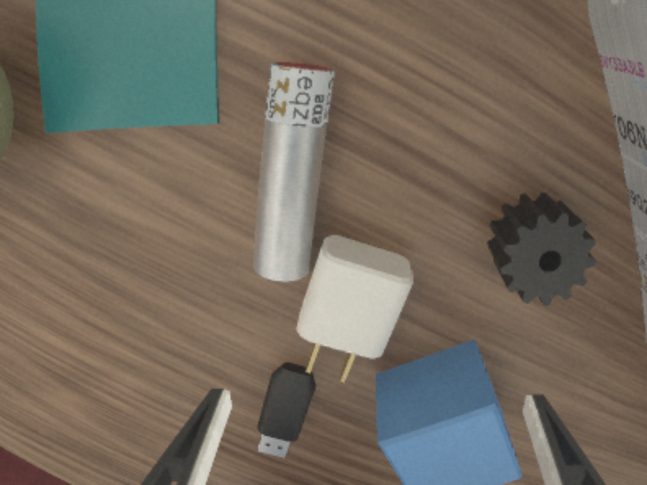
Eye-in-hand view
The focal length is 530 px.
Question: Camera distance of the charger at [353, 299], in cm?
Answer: 16.2 cm

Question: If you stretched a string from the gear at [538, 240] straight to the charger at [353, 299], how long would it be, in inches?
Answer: 2.3 in

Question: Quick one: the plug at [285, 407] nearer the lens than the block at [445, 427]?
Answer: No

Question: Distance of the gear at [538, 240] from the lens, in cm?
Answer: 14.9 cm

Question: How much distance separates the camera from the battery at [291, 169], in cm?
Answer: 14.9 cm

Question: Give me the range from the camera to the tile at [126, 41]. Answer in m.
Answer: 0.152 m

